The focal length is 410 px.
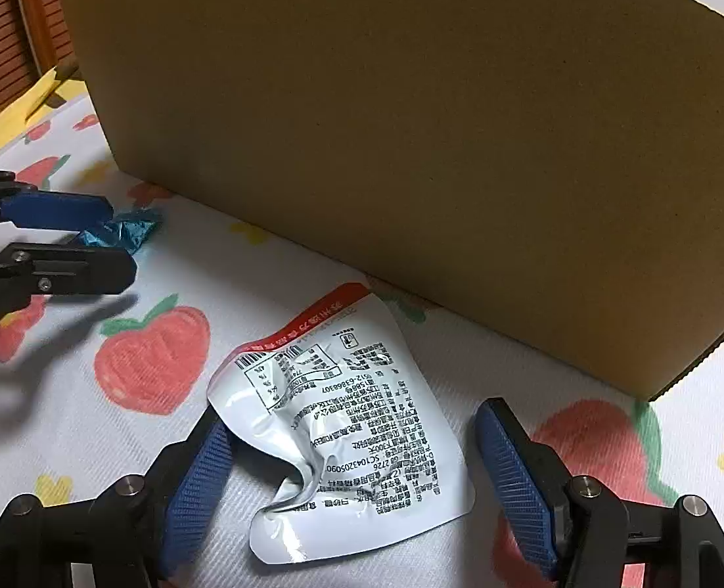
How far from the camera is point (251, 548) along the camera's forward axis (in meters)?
0.096

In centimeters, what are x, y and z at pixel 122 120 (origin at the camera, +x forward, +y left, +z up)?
(17.4, 12.7, 9.3)

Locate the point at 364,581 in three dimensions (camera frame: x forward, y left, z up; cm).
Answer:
(9.2, -0.1, -8.0)

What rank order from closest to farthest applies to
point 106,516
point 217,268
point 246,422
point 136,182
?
point 106,516 < point 246,422 < point 217,268 < point 136,182

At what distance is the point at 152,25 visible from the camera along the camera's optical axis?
4.45 inches

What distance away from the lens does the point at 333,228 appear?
0.152 m

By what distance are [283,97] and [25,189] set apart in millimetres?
141

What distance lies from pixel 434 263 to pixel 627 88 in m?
0.086

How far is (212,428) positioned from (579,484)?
0.093m

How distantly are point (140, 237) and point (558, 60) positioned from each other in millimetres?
181

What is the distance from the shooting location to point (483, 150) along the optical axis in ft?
0.314

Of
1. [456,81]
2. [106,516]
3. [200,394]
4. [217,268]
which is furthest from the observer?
[217,268]

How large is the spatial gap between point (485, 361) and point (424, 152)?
2.96 inches

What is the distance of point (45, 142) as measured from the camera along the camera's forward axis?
0.265 meters

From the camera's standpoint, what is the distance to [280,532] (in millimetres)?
93

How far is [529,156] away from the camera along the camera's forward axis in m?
0.090

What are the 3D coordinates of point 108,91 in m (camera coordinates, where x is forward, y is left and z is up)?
(0.160, 0.130, 0.106)

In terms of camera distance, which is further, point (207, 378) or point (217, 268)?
point (217, 268)

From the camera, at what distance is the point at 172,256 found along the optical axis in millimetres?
169

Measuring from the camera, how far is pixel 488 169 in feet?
0.325

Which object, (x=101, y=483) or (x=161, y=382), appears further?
(x=161, y=382)

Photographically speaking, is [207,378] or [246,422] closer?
[246,422]

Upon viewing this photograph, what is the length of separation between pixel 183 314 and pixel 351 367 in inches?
3.09
